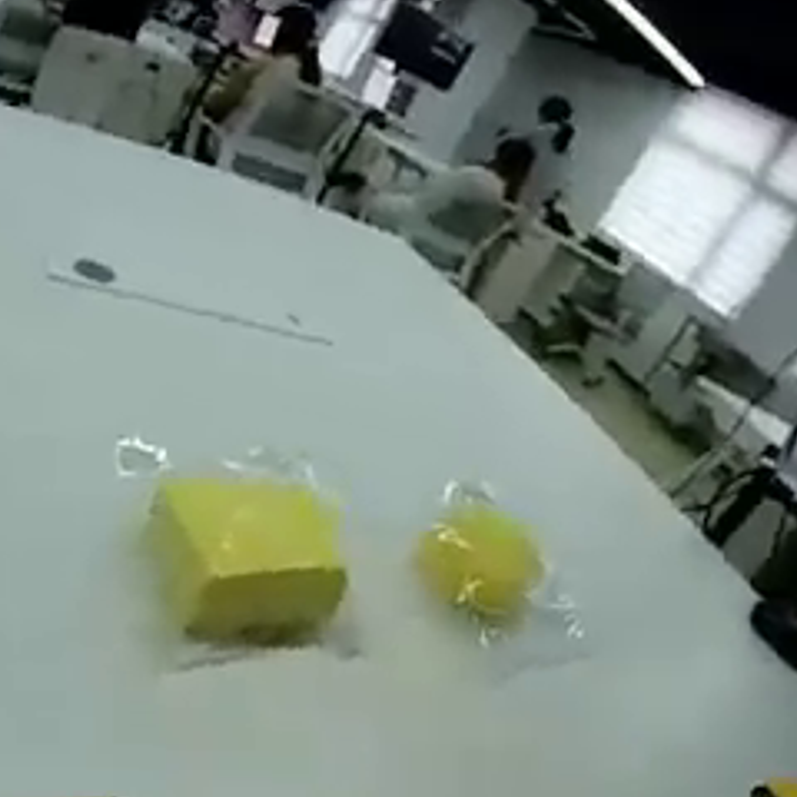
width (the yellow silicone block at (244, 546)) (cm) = 9.2
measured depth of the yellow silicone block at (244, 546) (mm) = 318
